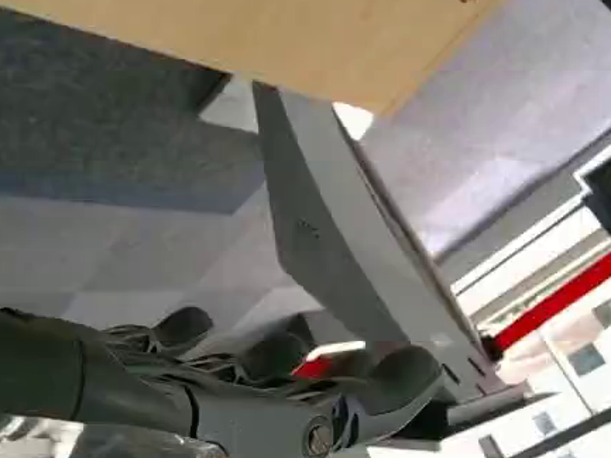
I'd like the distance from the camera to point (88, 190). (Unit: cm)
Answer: The distance from the camera to point (88, 190) is 170.2cm.
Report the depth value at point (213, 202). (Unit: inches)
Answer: The z-distance from the camera to point (213, 202) is 80.3in.
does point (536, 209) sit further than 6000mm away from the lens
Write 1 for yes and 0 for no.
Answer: 0
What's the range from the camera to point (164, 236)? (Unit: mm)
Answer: The camera sees point (164, 236) at a depth of 2084mm.
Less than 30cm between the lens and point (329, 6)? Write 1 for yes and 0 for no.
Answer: 0
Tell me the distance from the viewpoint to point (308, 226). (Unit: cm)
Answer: Point (308, 226) sits 140.1cm from the camera.
